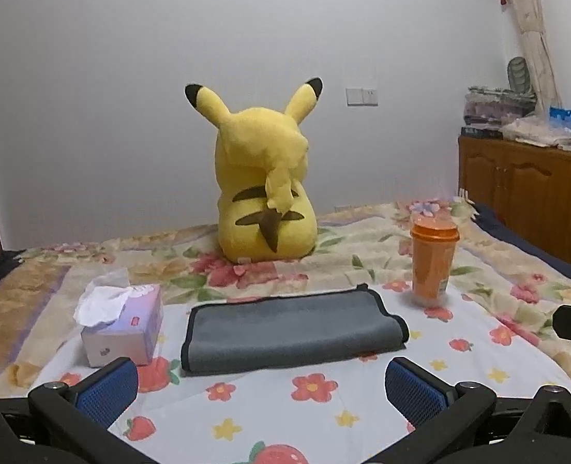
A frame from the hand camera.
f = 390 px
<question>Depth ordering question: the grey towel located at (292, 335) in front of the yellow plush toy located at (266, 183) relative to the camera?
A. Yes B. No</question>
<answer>A</answer>
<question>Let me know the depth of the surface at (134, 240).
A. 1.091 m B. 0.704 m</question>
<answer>A</answer>
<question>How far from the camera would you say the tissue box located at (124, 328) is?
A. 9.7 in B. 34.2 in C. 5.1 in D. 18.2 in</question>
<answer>D</answer>
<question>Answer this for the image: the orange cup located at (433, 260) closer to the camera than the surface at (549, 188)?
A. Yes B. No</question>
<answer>A</answer>
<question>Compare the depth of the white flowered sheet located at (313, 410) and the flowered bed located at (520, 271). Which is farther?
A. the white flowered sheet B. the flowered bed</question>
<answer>B</answer>
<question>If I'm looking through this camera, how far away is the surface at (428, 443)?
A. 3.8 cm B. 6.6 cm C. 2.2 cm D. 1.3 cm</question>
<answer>B</answer>
